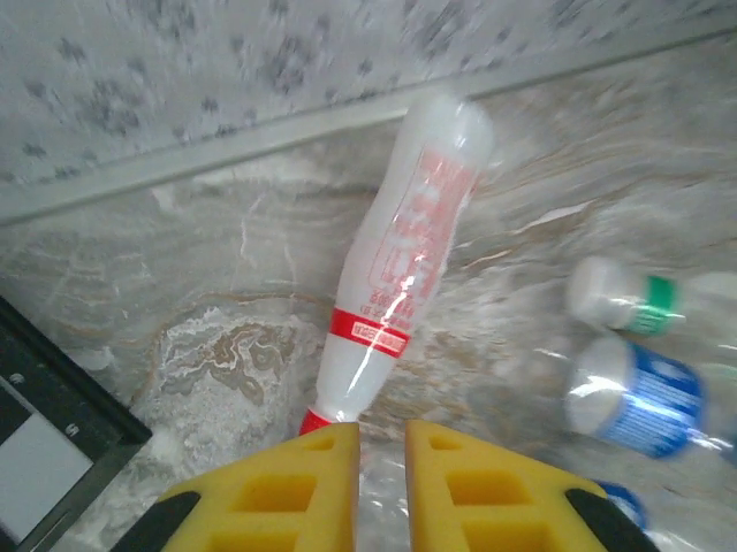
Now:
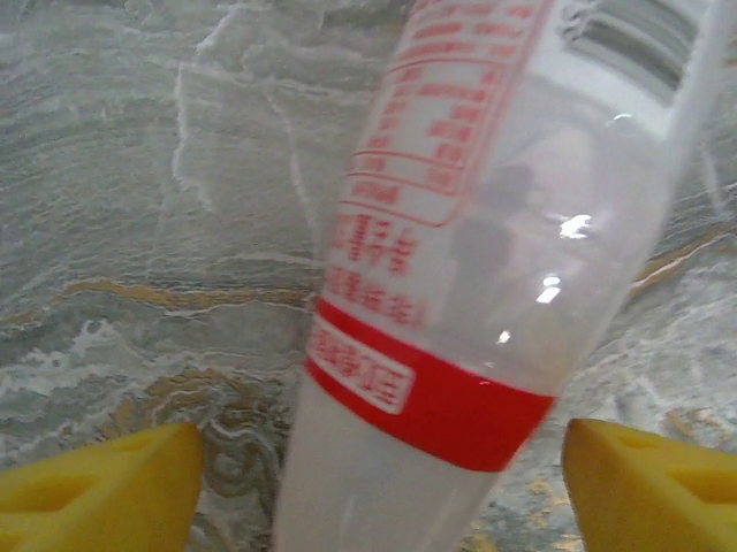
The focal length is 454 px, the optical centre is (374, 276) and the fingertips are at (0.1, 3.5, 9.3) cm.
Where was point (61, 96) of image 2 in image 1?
[200, 228]
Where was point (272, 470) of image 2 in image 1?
[278, 360]
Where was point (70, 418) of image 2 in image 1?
[202, 342]
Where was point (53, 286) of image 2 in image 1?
[197, 295]
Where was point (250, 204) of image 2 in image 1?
[269, 263]
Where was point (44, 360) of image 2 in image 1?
[193, 322]
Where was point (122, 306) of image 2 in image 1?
[222, 301]
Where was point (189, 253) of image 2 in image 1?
[247, 281]
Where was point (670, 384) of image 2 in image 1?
[436, 323]
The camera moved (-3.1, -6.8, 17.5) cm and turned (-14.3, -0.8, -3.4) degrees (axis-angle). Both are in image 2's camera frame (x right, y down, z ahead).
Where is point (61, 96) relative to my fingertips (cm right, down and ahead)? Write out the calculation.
In image 1: (200, 228)
Lens distortion: small
Corrected for the turn = (200, 228) rotated by (14.3, 0.8, 3.4) degrees = (203, 97)
Shift in x = 203 - 61 = 142 px
Pixels from centre = 203 - 374 = -171 px
Depth = (focal length * move right - pixels from centre * move ahead) / shift = (454 * (-3.1) - (-171) * 17.5) / 142 = (-1407.4 - (-2992.5)) / 142 = 1585.1 / 142 = 11.2 cm
Right of the camera ≈ -7.9 cm
Down from the camera ≈ -4.5 cm
From the fingertips = (right, down, depth) - fingertips = (-7.9, -4.5, 11.2) - (0.1, 3.5, 9.3) = (-8.0, -8.0, 1.9) cm
Between the fingers? no
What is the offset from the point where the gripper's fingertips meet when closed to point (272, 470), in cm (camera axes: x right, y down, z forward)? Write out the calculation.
In image 1: (278, 360)
Lens distortion: small
Corrected for the turn = (278, 360) rotated by (14.3, 0.8, 3.4) degrees = (284, 240)
Shift in y = 240 - 470 = -230 px
Pixels from centre = 240 - 276 = -36 px
Depth = (focal length * move down - pixels from centre * move ahead) / shift = (454 * (-6.8) - (-36) * 17.5) / (-230) = (-3087.2 - (-630)) / (-230) = -2457.2 / (-230) = 10.7 cm
Right of the camera = (x - centre x) * depth / focal length = (272 - 374) * 10.7 / 454 = -2.4 cm
Down from the camera = (y - centre y) * depth / focal length = (470 - 276) * 10.7 / 454 = 4.6 cm
From the fingertips = (right, down, depth) - fingertips = (-2.4, 4.6, 10.7) - (0.1, 3.5, 9.3) = (-2.5, 1.1, 1.4) cm
Between the fingers? maybe
